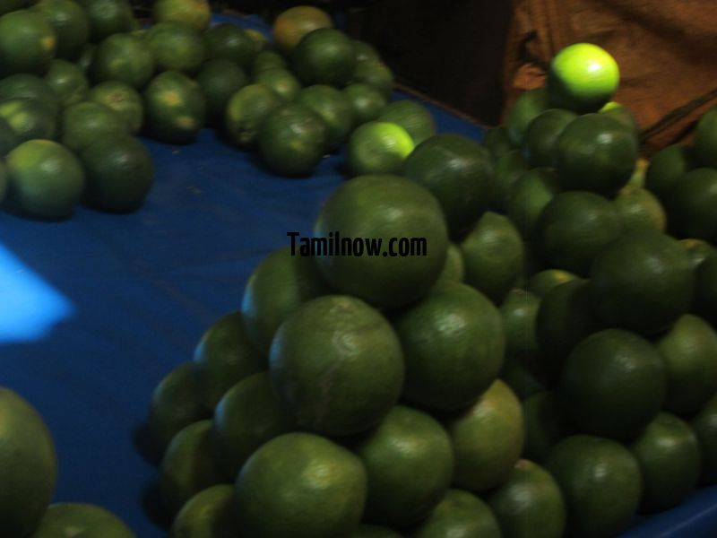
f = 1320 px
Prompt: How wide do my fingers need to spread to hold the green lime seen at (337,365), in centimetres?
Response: About 7.4 cm, judging by the image.

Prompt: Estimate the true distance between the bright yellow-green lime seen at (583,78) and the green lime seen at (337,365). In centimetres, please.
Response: About 52.6 cm apart.

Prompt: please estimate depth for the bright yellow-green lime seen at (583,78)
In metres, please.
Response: Approximately 1.162 m.

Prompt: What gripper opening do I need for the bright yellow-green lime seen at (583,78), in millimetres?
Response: 66 mm

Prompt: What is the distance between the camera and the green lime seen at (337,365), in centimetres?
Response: The depth is 73.4 cm.

